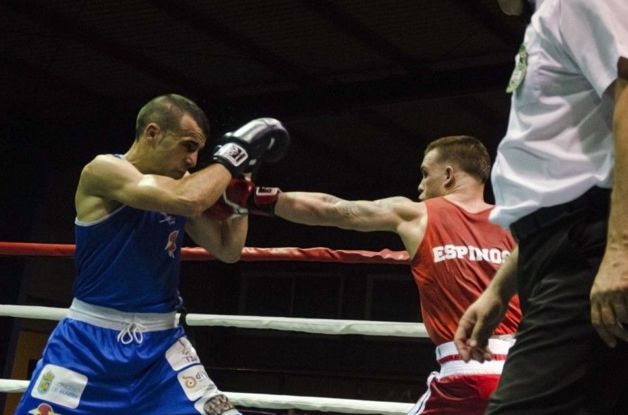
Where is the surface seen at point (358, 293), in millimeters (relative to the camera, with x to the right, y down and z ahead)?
(674, 1312, 14854)

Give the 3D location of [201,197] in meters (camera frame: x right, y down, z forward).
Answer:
(-0.29, -0.03, 2.50)

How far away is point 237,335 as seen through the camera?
15.6m

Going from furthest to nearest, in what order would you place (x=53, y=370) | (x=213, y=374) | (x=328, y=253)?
1. (x=213, y=374)
2. (x=328, y=253)
3. (x=53, y=370)

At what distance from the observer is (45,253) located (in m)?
3.31

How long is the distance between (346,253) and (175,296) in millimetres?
626

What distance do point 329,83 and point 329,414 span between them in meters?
3.77

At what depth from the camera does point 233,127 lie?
11470 millimetres

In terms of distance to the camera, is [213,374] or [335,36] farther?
[213,374]

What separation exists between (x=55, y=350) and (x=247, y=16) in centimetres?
712

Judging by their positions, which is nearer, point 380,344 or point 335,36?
point 335,36

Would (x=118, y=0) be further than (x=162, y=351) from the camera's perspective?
Yes

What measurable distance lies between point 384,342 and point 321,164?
2.82m

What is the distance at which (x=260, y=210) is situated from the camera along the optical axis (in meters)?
2.76

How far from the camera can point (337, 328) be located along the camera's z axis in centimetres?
299

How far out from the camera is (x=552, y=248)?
4.68 ft

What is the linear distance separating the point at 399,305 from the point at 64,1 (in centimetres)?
726

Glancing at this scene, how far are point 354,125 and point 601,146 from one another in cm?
1105

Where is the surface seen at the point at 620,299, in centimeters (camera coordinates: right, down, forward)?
(40, 12, 127)

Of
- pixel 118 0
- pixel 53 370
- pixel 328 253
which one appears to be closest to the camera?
pixel 53 370

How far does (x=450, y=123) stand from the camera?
11832mm

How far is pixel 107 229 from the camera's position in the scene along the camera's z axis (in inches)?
101

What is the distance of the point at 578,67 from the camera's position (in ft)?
4.75
